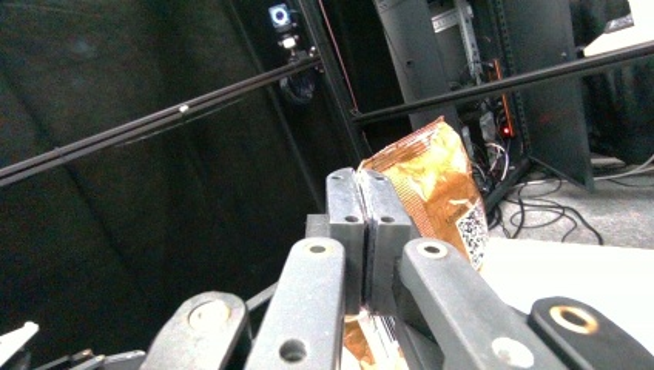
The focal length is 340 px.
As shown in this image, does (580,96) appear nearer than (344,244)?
No

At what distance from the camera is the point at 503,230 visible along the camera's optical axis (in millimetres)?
1566

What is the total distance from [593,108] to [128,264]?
84.30 inches

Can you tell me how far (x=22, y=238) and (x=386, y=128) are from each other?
4.248ft

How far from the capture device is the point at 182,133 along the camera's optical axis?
1.15 meters

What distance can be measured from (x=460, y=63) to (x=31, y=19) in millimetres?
1819

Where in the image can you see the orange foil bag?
(431,185)

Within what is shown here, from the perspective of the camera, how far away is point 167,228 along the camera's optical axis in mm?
1120

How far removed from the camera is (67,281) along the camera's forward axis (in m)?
0.95

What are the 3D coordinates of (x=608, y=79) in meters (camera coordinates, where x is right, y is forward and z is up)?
(1.315, 1.544, 0.496)

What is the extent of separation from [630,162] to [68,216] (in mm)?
2304

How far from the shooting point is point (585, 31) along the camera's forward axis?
153.3 centimetres

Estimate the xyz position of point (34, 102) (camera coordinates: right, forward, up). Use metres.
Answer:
(-0.789, 0.901, 0.227)

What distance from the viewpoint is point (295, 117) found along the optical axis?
1.45 meters

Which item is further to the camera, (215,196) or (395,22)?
(395,22)

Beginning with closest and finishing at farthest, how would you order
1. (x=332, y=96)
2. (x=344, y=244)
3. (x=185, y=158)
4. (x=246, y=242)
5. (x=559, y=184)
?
(x=344, y=244)
(x=185, y=158)
(x=246, y=242)
(x=332, y=96)
(x=559, y=184)

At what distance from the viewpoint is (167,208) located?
112.0cm

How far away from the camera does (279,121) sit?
4.596 ft
